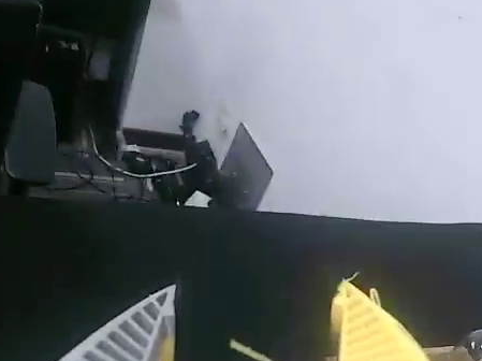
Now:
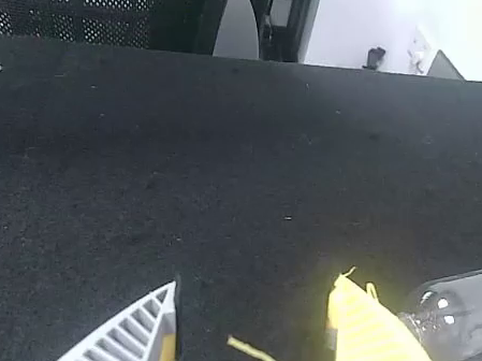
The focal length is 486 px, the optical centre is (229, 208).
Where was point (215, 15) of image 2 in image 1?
[1, 152]
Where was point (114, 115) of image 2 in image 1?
out of view
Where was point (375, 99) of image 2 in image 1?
[148, 232]
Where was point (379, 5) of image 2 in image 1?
[191, 75]
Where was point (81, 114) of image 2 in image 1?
out of view
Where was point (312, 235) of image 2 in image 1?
out of view
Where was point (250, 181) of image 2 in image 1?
[23, 337]
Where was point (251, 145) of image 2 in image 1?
[28, 296]
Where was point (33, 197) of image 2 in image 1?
out of view
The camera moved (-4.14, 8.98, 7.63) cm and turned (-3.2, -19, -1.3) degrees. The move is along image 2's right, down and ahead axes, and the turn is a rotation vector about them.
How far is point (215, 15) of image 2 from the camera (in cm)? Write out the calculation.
Same point in image 1: (1, 152)
Lens distortion: small
Corrected for the turn = (1, 152) rotated by (3.2, 19, 1.3) degrees = (177, 127)
Parallax in y = 127 - 15 = 112 px
Pixels from centre = 127 - 208 = -81 px
Depth = (focal length * move down - pixels from centre * move ahead) / parallax = (486 * 8.98 - (-81) * 7.63) / 112 = (4364.28 - (-618.03)) / 112 = 4982.31 / 112 = 44.5 cm
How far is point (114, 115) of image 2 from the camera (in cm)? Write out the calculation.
Same point in image 1: out of view, so can't triangulate
Depth by eye: about 35.5 cm
